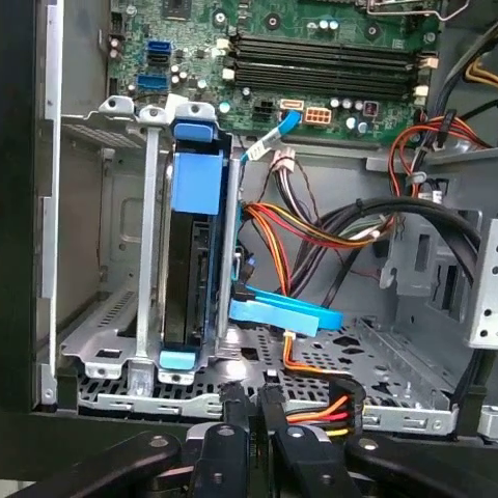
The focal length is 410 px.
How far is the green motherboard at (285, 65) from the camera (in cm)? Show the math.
Physical size ≈ 23.5 cm
Edges: (110, 53), (428, 76)
Apparent size = √((428 − 110)² + (76 − 53)²) = 319 px
Depth = focal length × physical size / apparent size = 410 × 23.5 / 319 = 30.2 cm
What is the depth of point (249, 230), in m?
0.335
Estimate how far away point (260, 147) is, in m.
0.272
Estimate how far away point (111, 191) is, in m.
0.344
